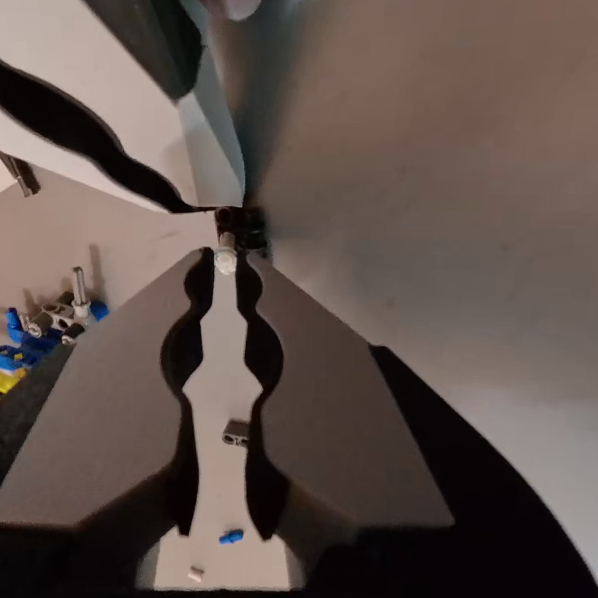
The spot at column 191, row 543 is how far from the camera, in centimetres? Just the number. 28.4
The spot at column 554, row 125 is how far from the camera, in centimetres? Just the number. 12.5
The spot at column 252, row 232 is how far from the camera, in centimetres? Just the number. 15.2
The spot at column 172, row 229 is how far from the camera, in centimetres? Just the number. 16.5
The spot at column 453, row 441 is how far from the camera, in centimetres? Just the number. 8.1
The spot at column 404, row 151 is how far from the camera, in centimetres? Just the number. 13.5
